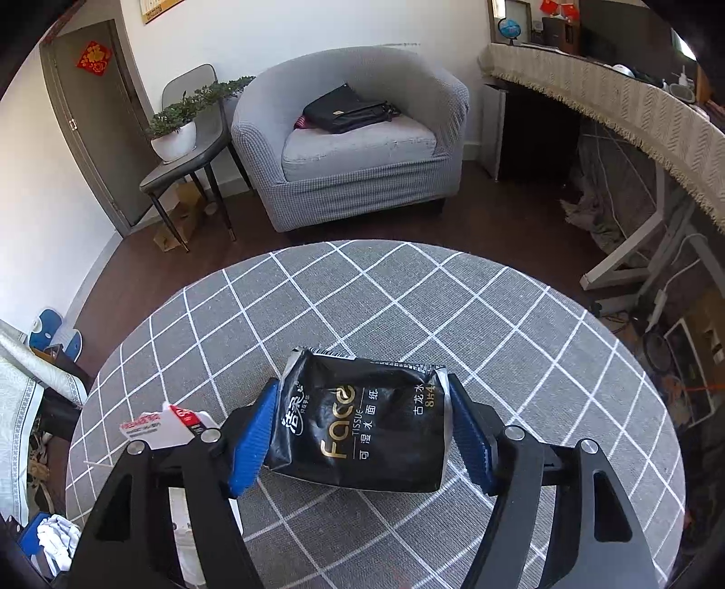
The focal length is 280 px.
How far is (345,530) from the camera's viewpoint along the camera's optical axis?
9.6cm

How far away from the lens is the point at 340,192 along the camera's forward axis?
824 millimetres

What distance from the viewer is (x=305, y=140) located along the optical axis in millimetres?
800

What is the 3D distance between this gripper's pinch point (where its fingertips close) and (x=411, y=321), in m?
0.05

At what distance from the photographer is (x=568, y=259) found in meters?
0.83

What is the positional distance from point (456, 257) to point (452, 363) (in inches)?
3.14

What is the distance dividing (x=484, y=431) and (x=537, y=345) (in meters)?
0.09

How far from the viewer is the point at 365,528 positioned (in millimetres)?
96

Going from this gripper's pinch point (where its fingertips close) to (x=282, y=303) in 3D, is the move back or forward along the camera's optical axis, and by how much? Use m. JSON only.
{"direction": "forward", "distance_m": 0.052}

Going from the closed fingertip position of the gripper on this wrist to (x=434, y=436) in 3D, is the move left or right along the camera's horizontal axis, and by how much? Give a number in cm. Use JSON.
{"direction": "right", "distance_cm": 2.6}

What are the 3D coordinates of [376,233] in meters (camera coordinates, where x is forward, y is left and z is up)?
(1.013, -0.056, 0.268)

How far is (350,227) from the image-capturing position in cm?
105.2

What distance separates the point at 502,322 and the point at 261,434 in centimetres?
13.9

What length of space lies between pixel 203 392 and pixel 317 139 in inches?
34.49

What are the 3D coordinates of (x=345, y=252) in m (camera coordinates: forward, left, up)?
(0.201, 0.012, 0.039)

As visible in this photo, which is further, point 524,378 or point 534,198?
point 534,198

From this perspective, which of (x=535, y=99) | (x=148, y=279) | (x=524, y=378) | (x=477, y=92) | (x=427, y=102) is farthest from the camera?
(x=148, y=279)

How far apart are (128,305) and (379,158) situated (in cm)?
134.4

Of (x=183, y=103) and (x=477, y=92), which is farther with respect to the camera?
(x=477, y=92)

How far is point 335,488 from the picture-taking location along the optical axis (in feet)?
0.36

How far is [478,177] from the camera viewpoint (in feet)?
3.94

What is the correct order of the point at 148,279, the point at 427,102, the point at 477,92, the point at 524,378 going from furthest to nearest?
the point at 148,279 > the point at 477,92 > the point at 427,102 > the point at 524,378

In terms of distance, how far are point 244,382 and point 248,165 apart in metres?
0.76

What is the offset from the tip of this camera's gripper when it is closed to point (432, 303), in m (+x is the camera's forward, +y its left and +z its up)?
(0.035, -0.042, 0.038)

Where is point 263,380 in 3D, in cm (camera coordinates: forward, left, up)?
(14.9, 5.6, -4.3)

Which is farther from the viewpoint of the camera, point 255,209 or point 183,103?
point 255,209

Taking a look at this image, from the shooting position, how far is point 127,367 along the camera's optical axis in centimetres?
16.3
